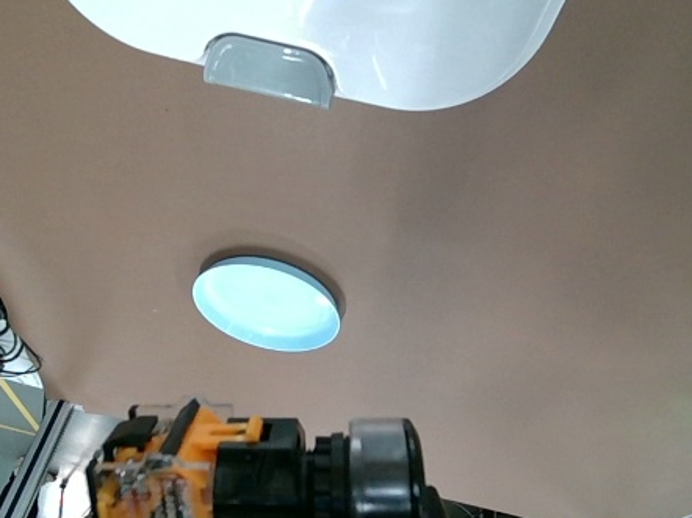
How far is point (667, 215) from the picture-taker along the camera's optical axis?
1.756ft

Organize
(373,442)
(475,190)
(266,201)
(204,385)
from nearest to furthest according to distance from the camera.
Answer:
1. (373,442)
2. (475,190)
3. (266,201)
4. (204,385)

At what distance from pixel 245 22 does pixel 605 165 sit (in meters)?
0.34

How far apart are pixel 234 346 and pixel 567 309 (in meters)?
0.46

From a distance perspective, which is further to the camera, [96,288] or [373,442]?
[96,288]

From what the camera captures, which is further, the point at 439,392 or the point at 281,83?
the point at 439,392

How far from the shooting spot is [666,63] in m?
0.43

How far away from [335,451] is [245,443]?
0.066ft

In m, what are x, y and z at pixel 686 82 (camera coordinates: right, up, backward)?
(0.236, 0.122, -0.437)

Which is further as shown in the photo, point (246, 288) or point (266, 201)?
point (246, 288)

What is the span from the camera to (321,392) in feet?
3.08

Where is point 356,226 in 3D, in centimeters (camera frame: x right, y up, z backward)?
(1.0, 3.3, -61.8)

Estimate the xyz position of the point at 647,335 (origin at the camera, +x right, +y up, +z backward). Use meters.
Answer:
(0.329, -0.085, -0.675)

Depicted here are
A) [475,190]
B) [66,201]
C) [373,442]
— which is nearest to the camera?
[373,442]

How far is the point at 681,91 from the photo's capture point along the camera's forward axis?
443 mm

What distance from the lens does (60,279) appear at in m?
0.81

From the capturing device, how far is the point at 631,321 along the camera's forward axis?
0.66m

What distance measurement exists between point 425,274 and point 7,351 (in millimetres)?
798

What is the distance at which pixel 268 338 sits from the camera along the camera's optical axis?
2.622 ft

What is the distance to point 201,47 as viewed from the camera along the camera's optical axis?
29.7 centimetres

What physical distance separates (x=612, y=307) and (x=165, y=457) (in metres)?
0.62

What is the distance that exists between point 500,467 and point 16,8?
0.96m

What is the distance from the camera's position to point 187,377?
0.99 metres
